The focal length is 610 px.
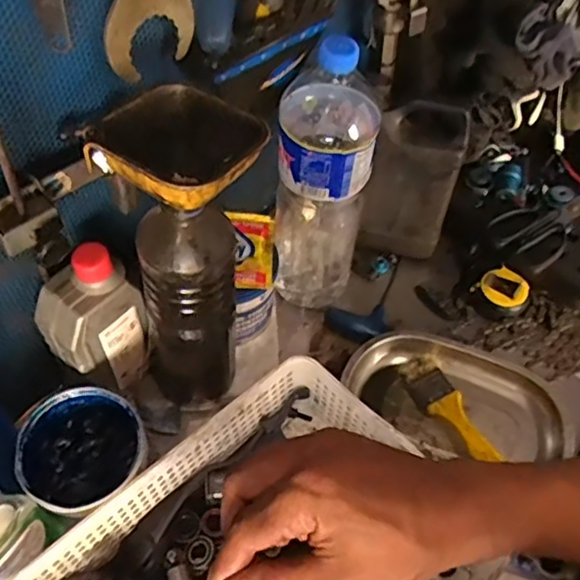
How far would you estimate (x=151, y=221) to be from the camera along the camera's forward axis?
438mm

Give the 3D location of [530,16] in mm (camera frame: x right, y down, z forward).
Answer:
(266, -303, 681)

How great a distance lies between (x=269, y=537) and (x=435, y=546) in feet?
0.263

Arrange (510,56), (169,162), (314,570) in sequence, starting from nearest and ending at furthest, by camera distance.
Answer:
(314,570), (169,162), (510,56)

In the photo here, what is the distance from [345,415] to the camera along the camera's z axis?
0.563 meters

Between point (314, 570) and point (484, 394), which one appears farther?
point (484, 394)

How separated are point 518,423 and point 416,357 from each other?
0.120 metres

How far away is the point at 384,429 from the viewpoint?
1.713 feet

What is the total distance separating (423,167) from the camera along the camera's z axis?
656mm

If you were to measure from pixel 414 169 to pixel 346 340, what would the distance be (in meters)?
0.201

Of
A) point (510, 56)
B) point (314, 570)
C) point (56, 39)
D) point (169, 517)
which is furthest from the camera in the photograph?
point (510, 56)

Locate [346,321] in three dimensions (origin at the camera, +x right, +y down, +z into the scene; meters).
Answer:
(0.063, 0.035, 0.675)

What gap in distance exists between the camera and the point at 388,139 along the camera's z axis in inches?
25.17

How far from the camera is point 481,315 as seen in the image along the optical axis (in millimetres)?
692

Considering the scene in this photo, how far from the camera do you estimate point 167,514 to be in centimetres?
53.3

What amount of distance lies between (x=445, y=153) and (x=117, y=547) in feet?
1.614

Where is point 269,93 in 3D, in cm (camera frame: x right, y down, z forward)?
(-1.9, -18.2, 56.9)

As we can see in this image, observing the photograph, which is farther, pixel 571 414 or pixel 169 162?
pixel 571 414

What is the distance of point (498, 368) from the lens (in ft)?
2.061

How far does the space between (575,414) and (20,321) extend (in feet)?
1.757

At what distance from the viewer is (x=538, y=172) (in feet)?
2.491

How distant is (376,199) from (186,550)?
0.411 m

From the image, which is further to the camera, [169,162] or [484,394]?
[484,394]
